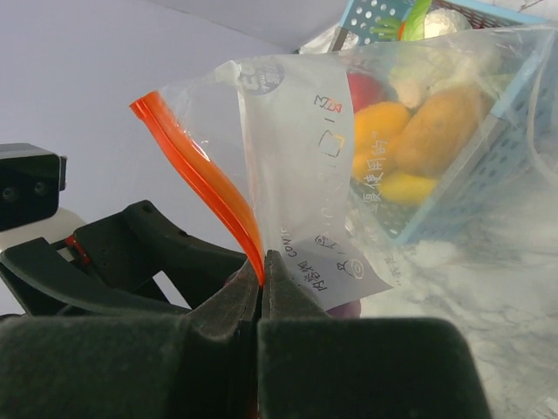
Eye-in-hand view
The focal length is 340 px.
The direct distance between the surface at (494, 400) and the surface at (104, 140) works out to 73.9cm.
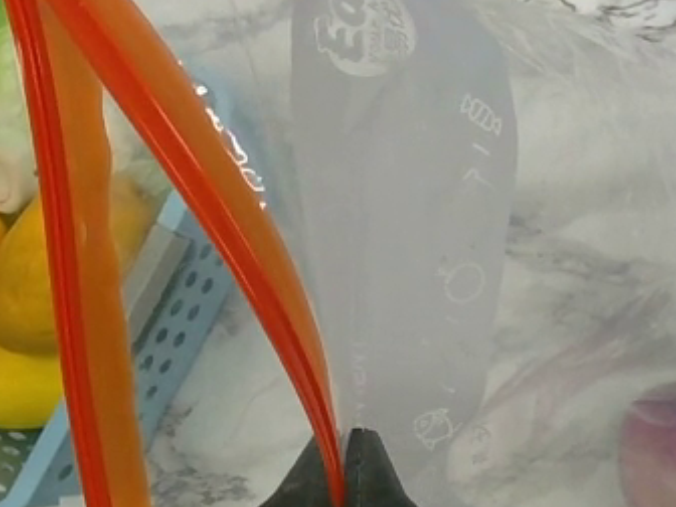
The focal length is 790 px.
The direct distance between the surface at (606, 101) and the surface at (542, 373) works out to 12.5cm.
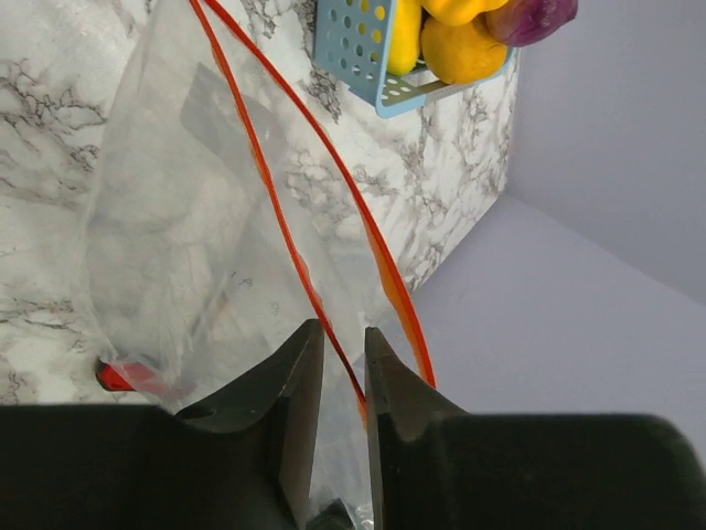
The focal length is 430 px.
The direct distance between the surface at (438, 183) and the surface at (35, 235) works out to 55.0cm.
